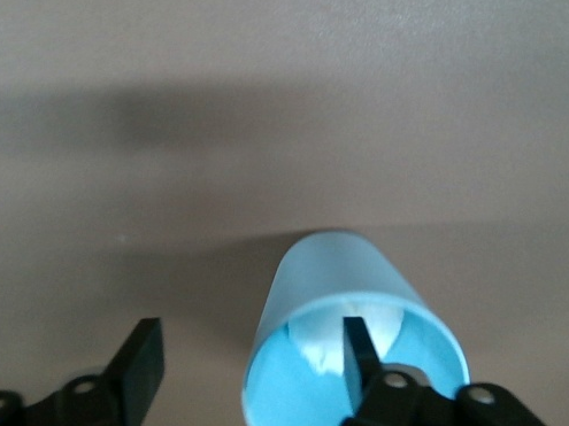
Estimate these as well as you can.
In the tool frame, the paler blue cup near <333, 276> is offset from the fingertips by 30 millimeters to the right, 21 millimeters up and 1 millimeter forward.
